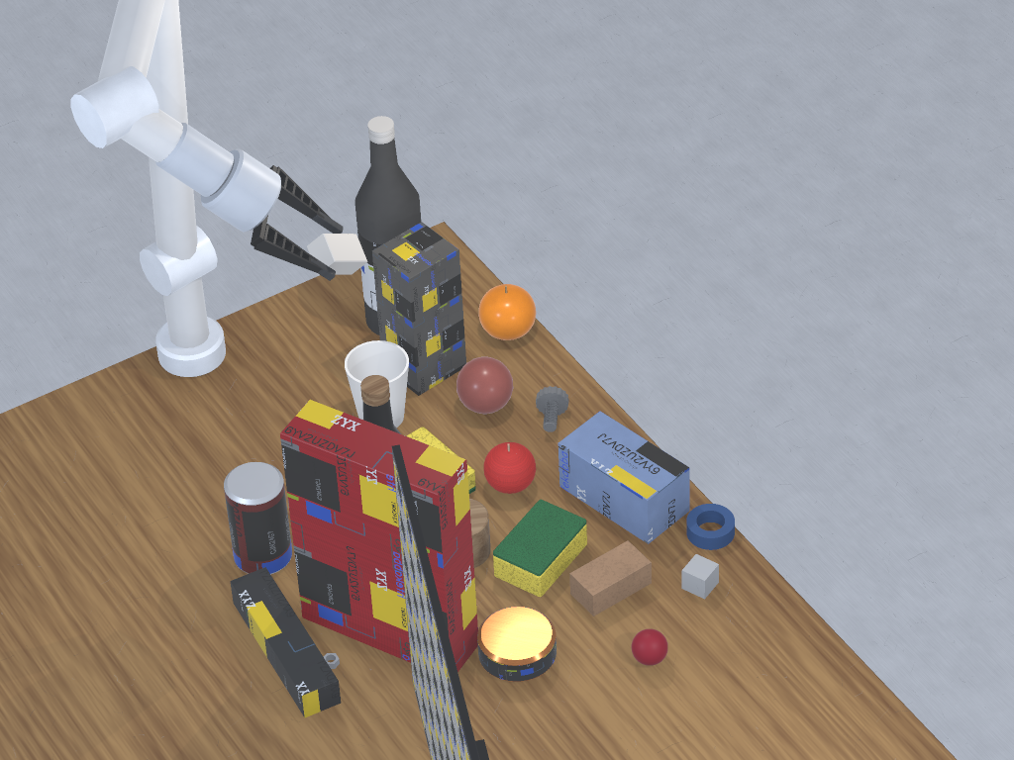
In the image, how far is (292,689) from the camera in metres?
3.494

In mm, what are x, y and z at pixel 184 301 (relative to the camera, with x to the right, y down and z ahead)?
(-378, -92, 3817)

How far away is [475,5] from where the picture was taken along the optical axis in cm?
576.9

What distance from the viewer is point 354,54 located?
567.9 centimetres

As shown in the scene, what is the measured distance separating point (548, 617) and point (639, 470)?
0.214 metres

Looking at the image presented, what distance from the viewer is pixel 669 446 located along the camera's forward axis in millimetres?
4951

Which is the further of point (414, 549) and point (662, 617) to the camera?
point (662, 617)

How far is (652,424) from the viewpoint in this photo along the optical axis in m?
4.988

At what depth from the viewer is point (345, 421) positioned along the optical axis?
3.406 metres

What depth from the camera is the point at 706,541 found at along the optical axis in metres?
3.638

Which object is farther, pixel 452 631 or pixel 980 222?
pixel 980 222

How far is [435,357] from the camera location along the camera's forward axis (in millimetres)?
3826

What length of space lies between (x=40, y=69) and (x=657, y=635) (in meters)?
2.522

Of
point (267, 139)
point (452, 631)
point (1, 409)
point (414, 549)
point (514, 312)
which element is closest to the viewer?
point (414, 549)

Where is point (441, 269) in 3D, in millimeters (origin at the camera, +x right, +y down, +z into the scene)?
(-76, -127, 3746)

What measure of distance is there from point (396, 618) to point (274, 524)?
0.628ft

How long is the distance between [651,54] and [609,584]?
222.9 centimetres
